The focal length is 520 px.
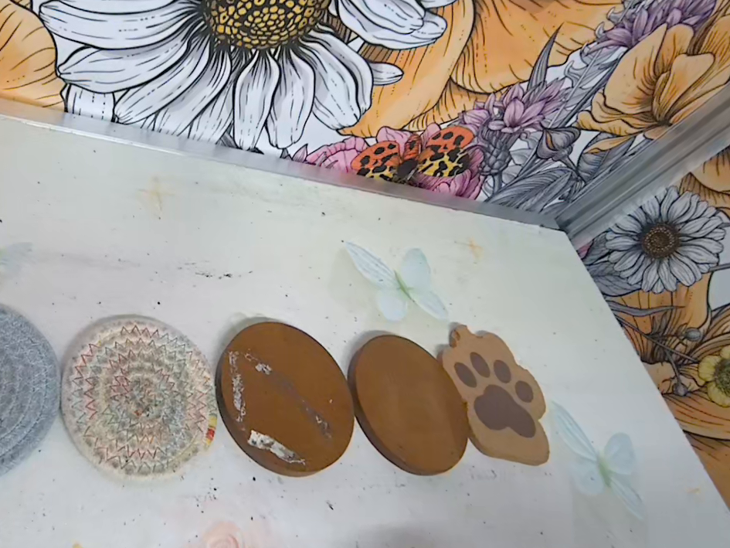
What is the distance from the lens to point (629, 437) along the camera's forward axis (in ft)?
2.055

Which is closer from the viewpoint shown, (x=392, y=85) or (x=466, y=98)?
(x=392, y=85)

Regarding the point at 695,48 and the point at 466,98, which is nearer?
the point at 466,98

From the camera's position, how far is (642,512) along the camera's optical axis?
568mm

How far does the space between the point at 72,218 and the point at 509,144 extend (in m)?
0.519

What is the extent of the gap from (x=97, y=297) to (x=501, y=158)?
531 millimetres

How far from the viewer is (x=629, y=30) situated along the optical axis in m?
0.615

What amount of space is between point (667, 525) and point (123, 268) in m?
0.543

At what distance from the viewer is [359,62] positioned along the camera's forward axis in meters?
0.517

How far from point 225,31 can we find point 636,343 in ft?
2.148

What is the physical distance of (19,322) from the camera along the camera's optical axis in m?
0.282

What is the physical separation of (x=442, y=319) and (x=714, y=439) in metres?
0.393

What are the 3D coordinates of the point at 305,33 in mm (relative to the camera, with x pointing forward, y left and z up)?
(469, 56, 196)

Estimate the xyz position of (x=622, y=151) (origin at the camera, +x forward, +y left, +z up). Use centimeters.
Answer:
(79.6, -30.4, 14.2)

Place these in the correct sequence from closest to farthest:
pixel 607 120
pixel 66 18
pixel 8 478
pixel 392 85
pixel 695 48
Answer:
pixel 8 478
pixel 66 18
pixel 392 85
pixel 695 48
pixel 607 120

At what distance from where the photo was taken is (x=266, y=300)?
16.90 inches

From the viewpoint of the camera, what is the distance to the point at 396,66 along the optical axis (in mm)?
539

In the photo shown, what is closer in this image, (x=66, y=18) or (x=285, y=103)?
(x=66, y=18)

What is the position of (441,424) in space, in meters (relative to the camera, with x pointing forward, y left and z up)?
(0.455, -0.055, -0.115)

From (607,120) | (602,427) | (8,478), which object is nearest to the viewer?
(8,478)

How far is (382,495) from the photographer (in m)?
0.394

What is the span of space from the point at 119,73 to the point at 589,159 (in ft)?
1.971

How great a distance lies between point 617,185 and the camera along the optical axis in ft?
2.710
